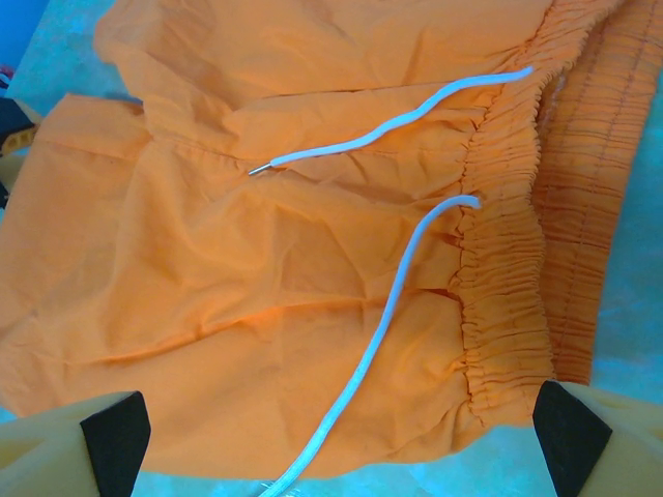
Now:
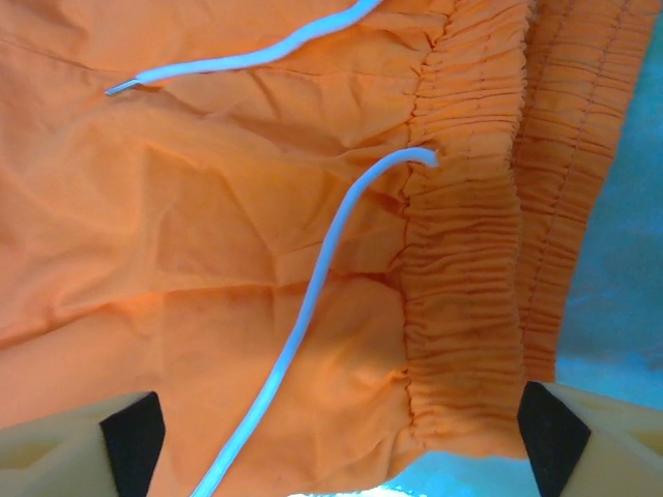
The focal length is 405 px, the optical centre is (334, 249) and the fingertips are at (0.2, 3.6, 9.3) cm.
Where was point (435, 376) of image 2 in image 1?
[486, 360]
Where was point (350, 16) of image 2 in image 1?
[417, 113]
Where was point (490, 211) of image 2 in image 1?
[520, 236]
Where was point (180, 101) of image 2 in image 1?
[301, 175]
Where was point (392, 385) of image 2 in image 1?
[453, 373]
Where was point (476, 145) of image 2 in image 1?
[506, 191]
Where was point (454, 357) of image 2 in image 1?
[498, 343]
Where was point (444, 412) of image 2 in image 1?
[494, 388]
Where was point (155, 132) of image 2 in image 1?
[284, 195]
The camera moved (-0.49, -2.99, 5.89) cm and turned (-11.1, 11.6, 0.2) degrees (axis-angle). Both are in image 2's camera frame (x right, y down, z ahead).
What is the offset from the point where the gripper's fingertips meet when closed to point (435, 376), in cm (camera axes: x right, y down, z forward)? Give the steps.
Match in image 1: (486, 360)
Lens distortion: small
With the camera's turn undone = (486, 360) rotated by (11.1, -11.6, -0.2) degrees = (395, 275)
Disparity in y = 275 - 376 = -101 px
Pixels from centre = 275 - 249 = 26 px
Depth = (focal length * move down - pixels from centre * move ahead) / disparity = (405 * (-2.99) - 26 * 5.89) / (-101) = (-1210.95 - 153.14) / (-101) = -1364.09 / (-101) = 13.5 cm
Right of the camera = (x - centre x) * depth / focal length = (435 - 334) * 13.5 / 405 = 3.4 cm
Down from the camera = (y - centre y) * depth / focal length = (376 - 249) * 13.5 / 405 = 4.2 cm
From the fingertips = (right, down, depth) - fingertips = (3.4, 4.2, 13.5) - (0.2, 3.6, 9.3) = (3.2, 0.6, 4.2) cm
If I closed now, would that point be between the fingertips? no
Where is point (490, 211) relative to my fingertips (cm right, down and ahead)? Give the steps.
Match in image 1: (520, 236)
Lens distortion: small
With the camera's turn undone = (520, 236) rotated by (11.1, -11.6, -0.2) degrees = (431, 159)
Disparity in x = 431 - 490 = -59 px
Pixels from centre = 431 - 334 = 97 px
Depth = (focal length * move right - pixels from centre * move ahead) / disparity = (405 * (-0.49) - 97 * 5.89) / (-59) = (-198.45 - 571.33) / (-59) = -769.78 / (-59) = 13.0 cm
Right of the camera = (x - centre x) * depth / focal length = (490 - 334) * 13.0 / 405 = 5.0 cm
Down from the camera = (y - centre y) * depth / focal length = (211 - 249) * 13.0 / 405 = -1.2 cm
From the fingertips = (right, down, depth) - fingertips = (5.0, -1.2, 13.0) - (0.2, 3.6, 9.3) = (4.8, -4.8, 3.7) cm
If I closed now, would that point be between the fingertips? no
